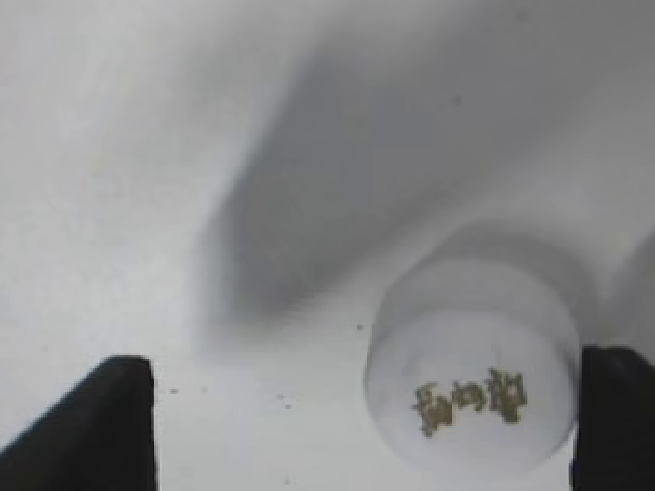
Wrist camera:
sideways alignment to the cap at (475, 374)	right: 0.5 in
